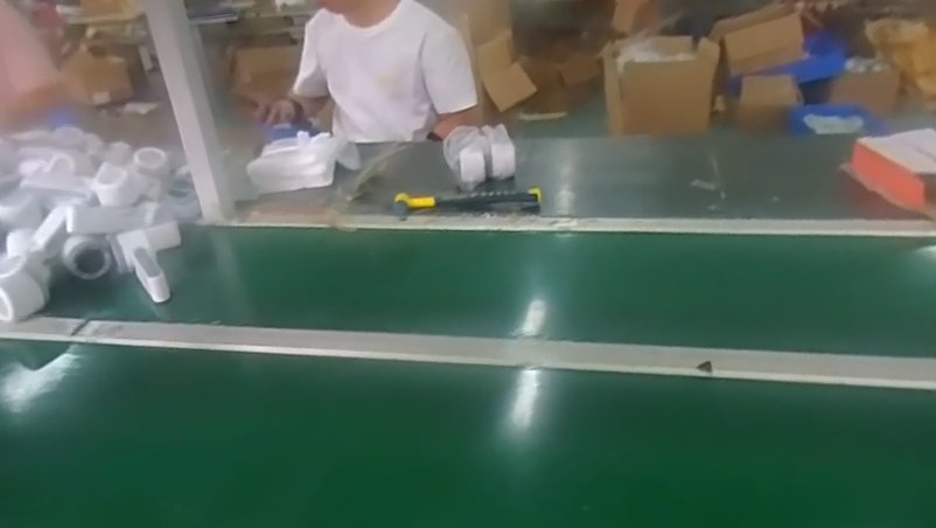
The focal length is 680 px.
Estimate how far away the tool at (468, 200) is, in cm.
113.2
